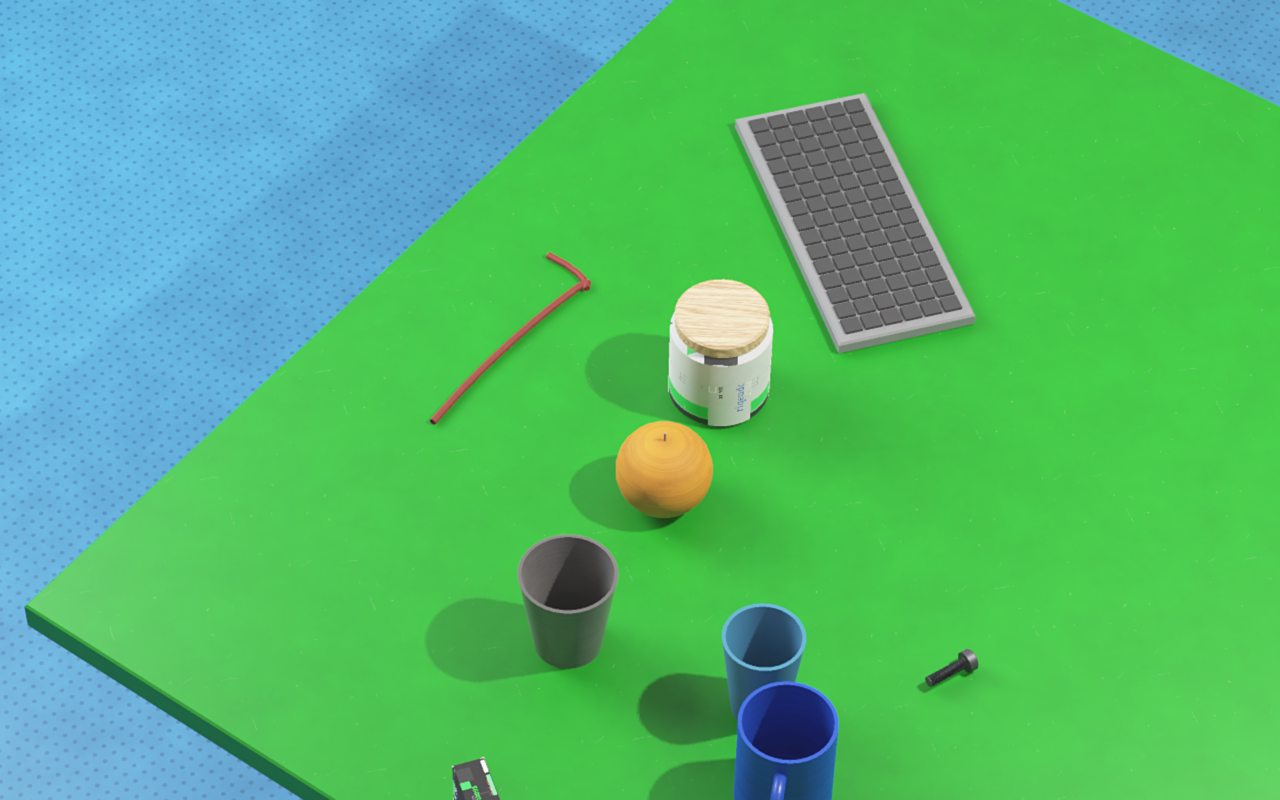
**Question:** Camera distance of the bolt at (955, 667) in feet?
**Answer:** I'd estimate 9.8 ft.

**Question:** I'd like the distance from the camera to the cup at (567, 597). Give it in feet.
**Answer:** It's about 9.9 ft away.

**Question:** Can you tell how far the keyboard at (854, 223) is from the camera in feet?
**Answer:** Close to 10.8 ft.

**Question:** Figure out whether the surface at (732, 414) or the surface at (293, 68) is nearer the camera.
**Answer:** The surface at (732, 414) is closest.

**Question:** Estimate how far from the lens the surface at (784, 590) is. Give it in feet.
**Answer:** 10.0 ft or so.

